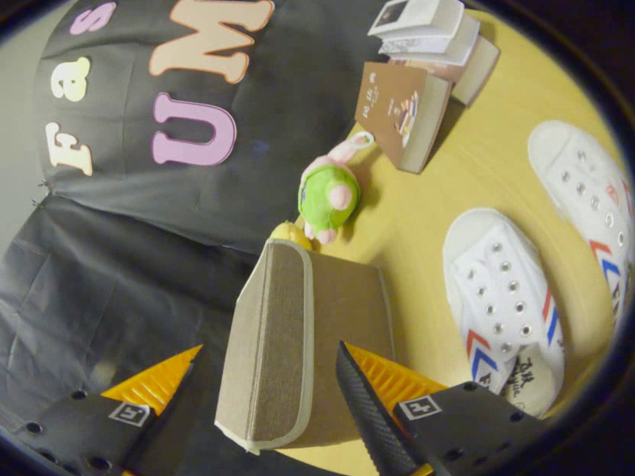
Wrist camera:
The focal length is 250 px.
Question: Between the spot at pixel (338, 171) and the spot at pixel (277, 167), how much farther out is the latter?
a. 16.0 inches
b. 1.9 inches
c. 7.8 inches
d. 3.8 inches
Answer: a.

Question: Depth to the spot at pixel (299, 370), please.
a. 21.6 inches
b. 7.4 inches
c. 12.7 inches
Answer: b.

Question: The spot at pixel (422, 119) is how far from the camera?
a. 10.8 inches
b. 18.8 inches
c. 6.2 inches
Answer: a.

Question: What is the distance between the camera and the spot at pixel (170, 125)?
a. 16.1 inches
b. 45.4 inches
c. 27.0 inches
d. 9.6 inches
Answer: c.

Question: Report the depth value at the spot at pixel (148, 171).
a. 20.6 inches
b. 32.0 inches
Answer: b.

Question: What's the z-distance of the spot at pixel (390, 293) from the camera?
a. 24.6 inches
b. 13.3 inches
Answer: b.

